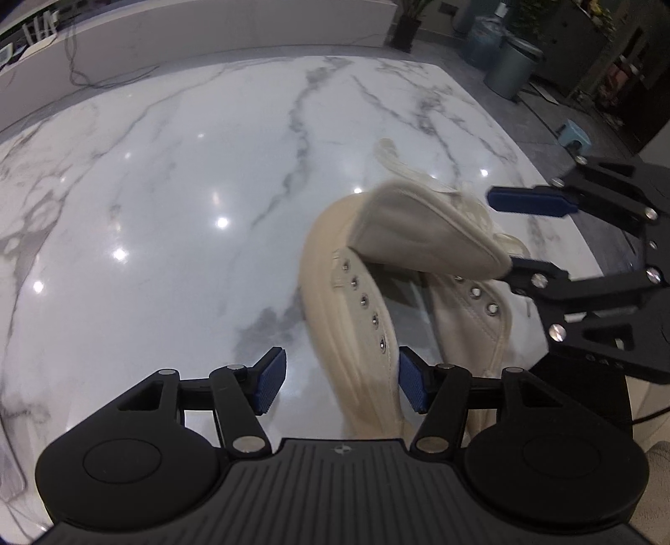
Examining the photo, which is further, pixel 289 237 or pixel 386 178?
pixel 386 178

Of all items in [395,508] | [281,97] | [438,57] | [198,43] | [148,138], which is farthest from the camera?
[438,57]

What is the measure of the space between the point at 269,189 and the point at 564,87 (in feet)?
11.937

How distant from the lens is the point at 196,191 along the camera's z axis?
281mm

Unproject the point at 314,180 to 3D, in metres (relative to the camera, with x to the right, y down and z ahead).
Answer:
(-0.028, -0.103, 0.318)

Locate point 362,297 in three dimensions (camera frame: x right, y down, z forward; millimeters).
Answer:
(13, 11, 191)

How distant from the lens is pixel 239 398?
0.270ft

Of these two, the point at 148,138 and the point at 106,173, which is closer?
the point at 106,173

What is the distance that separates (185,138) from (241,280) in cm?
20.1

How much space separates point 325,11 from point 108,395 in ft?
5.518

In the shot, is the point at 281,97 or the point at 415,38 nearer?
the point at 281,97

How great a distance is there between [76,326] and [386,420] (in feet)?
0.855

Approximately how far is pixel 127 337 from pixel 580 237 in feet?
2.057

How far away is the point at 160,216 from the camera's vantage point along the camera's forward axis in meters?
0.260

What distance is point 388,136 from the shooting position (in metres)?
0.384

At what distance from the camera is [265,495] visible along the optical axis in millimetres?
43

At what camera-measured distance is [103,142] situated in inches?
11.13

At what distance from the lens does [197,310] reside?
23.3 cm

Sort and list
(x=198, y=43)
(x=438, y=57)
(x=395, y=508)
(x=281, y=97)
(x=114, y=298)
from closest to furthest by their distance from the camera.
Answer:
(x=395, y=508), (x=114, y=298), (x=281, y=97), (x=198, y=43), (x=438, y=57)

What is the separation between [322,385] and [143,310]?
160 millimetres

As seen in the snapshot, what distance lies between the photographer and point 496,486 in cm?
4.2

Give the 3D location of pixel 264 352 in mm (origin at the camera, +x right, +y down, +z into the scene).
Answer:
(-59, 57, 232)

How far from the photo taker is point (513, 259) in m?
0.144
